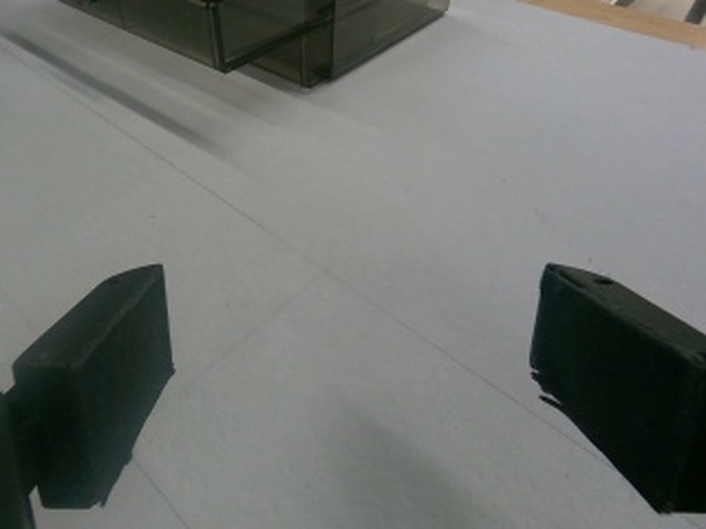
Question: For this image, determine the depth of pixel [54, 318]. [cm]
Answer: 16.9cm

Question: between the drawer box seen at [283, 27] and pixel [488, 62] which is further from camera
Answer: pixel [488, 62]

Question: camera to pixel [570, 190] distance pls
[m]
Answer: 0.231m

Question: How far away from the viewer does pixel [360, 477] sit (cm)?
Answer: 14.0cm

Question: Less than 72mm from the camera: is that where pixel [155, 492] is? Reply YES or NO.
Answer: NO

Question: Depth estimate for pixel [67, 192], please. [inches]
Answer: 8.4in

